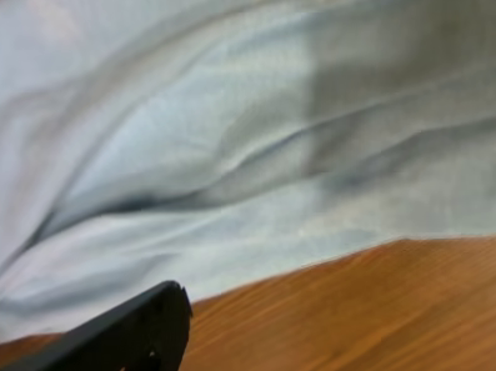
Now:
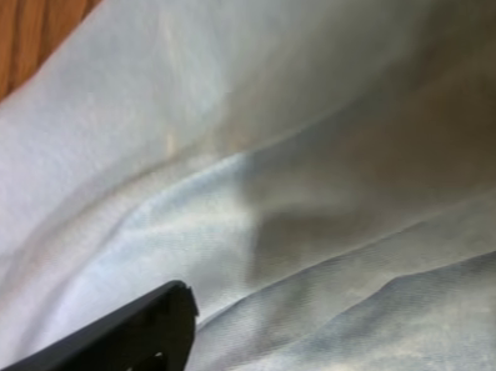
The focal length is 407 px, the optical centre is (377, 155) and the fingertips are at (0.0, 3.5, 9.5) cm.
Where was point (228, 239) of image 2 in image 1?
[289, 82]
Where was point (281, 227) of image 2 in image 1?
[338, 75]
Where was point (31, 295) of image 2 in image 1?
[96, 118]
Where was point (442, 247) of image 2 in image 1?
[467, 105]
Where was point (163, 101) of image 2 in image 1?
out of view
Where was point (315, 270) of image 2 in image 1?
[363, 113]
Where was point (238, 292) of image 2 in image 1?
[295, 125]
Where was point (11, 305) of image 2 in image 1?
[76, 126]
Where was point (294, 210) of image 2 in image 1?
[350, 62]
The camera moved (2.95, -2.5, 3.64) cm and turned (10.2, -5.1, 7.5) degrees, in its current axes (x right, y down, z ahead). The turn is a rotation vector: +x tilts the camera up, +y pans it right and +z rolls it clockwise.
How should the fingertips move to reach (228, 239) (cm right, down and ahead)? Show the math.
Match in image 1: (289, 82)
Lens distortion: small
Corrected for the turn = (289, 82) rotated by (-10.2, 5.1, -7.5) degrees = (323, 165)
Disparity in x = 323 - 228 = 95 px
Pixels from centre = 323 - 377 = -54 px
Depth = (focal length × move right - pixels from centre × move ahead) / disparity = (407 × 2.95 - (-54) × 3.64) / 95 = (1200.65 - (-196.56)) / 95 = 1397.21 / 95 = 14.7 cm
Right of the camera = (x - centre x) × depth / focal length = (228 - 377) × 14.7 / 407 = -5.4 cm
Down from the camera = (y - centre y) × depth / focal length = (239 - 155) × 14.7 / 407 = 3.0 cm
From the fingertips = (right, down, depth) - fingertips = (-5.4, 3.0, 14.7) - (0.0, 3.5, 9.5) = (-5.4, -0.5, 5.2) cm
Is that point where the fingertips would close? no
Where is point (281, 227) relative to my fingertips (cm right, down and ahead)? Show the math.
Match in image 1: (338, 75)
Lens distortion: small
Corrected for the turn = (338, 75) rotated by (-10.2, 5.1, -7.5) degrees = (370, 152)
Disparity in x = 370 - 281 = 89 px
Pixels from centre = 370 - 377 = -7 px
Depth = (focal length × move right - pixels from centre × move ahead) / disparity = (407 × 2.95 - (-7) × 3.64) / 89 = (1200.65 - (-25.48)) / 89 = 1226.13 / 89 = 13.8 cm
Right of the camera = (x - centre x) × depth / focal length = (281 - 377) × 13.8 / 407 = -3.3 cm
Down from the camera = (y - centre y) × depth / focal length = (227 - 155) × 13.8 / 407 = 2.4 cm
From the fingertips = (right, down, depth) - fingertips = (-3.3, 2.4, 13.8) - (0.0, 3.5, 9.5) = (-3.3, -1.1, 4.3) cm
Is that point where the fingertips would close? no
